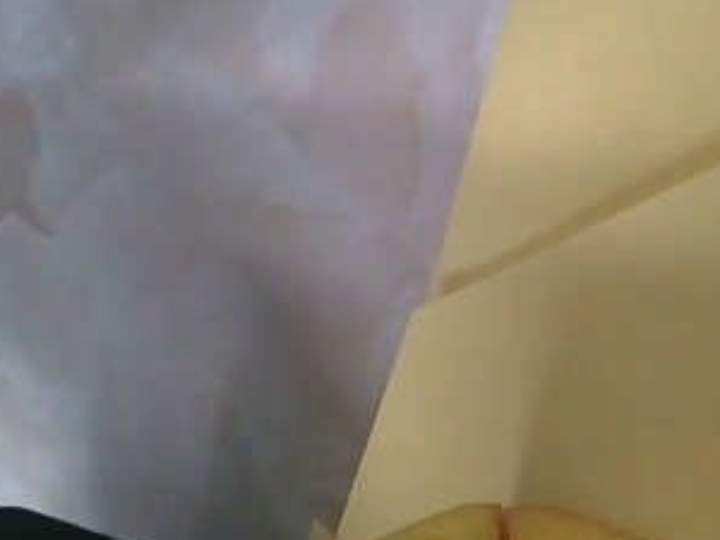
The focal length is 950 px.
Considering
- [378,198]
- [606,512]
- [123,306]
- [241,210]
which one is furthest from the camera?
[123,306]

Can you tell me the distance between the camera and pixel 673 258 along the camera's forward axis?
7.8 cm

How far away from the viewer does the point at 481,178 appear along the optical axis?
0.324 ft

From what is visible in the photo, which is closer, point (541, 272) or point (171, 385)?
point (541, 272)

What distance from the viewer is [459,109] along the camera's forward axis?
4.04 inches

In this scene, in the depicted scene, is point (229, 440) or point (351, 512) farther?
point (229, 440)

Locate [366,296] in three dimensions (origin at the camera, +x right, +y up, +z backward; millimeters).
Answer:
(1, -3, -118)

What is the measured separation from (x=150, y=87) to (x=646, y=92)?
9.1 centimetres

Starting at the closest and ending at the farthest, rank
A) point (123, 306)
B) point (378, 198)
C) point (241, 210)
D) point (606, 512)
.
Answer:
point (606, 512)
point (378, 198)
point (241, 210)
point (123, 306)

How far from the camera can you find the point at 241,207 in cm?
13.6

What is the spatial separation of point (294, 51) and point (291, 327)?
3.7 centimetres

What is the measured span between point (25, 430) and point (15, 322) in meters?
0.02

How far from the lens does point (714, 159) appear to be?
76 mm

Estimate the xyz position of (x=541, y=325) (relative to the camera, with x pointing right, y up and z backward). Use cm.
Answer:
(1.8, -0.5, -9.1)

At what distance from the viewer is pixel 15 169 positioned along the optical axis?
0.19m

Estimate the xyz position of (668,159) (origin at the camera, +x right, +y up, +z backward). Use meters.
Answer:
(0.027, 0.010, -0.079)

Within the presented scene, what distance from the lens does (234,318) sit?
0.460 ft

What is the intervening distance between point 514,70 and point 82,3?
0.10m

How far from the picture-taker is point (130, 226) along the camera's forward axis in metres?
0.16

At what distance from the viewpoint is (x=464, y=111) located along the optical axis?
0.10 meters

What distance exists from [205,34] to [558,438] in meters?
0.08

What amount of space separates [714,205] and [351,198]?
0.174 ft

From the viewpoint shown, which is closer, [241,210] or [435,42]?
[435,42]
